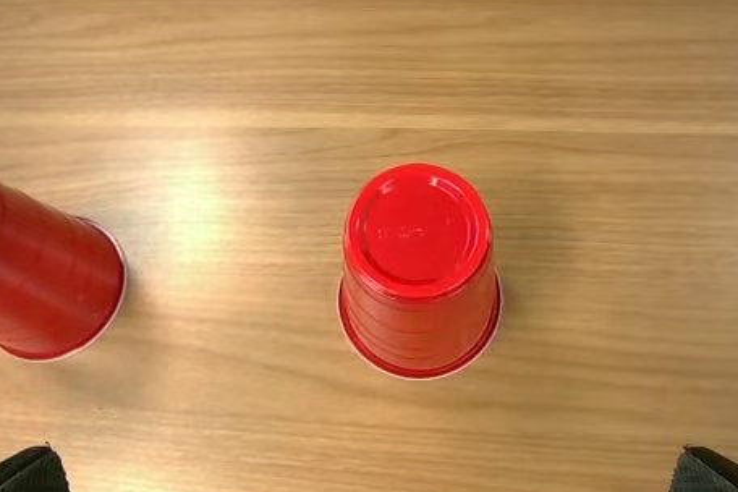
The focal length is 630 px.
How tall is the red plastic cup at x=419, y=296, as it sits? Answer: I'd say 114 millimeters.
